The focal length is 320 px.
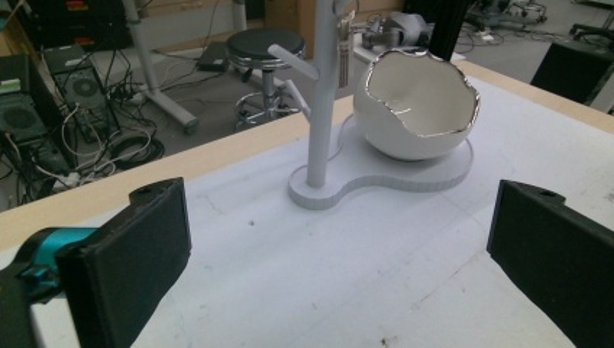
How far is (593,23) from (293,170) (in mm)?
4254

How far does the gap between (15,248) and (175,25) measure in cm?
158.7

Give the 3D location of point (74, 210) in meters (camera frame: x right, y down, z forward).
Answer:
(-0.244, 0.039, 0.327)

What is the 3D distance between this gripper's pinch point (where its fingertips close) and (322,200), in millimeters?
208

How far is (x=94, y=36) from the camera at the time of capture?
219.0 cm

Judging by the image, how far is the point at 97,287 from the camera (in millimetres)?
54

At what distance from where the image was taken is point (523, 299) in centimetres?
25.9

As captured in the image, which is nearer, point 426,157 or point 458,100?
point 426,157

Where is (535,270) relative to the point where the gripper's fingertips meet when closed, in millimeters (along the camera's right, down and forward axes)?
(47, 16, -37)

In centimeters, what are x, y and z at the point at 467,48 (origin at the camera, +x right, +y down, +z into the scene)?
(131.4, -103.1, 256.9)

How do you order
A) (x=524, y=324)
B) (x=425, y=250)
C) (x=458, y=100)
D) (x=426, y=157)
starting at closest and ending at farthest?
(x=524, y=324)
(x=425, y=250)
(x=426, y=157)
(x=458, y=100)

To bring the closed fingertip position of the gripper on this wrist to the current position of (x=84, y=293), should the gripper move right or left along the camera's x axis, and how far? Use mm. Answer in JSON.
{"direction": "left", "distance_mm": 48}

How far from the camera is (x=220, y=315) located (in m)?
0.240

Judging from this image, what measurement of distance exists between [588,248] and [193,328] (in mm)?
241

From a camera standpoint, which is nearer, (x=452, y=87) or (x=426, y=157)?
(x=426, y=157)

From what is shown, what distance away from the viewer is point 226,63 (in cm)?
206.4

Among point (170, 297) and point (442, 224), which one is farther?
point (442, 224)

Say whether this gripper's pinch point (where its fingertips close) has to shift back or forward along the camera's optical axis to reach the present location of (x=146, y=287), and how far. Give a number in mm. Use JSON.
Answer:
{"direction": "back", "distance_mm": 45}

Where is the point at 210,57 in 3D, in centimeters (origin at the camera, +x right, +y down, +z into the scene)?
(-65.4, -79.0, 212.2)

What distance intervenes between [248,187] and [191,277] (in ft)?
0.374

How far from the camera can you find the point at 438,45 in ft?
4.033

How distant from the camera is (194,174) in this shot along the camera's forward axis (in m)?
0.375

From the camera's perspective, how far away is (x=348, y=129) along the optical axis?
41.7cm

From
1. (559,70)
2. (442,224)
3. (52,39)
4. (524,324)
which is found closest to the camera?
(524,324)

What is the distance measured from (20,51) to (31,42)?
28.3 centimetres

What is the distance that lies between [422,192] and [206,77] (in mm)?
1912

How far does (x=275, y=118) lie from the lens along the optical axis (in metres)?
1.471
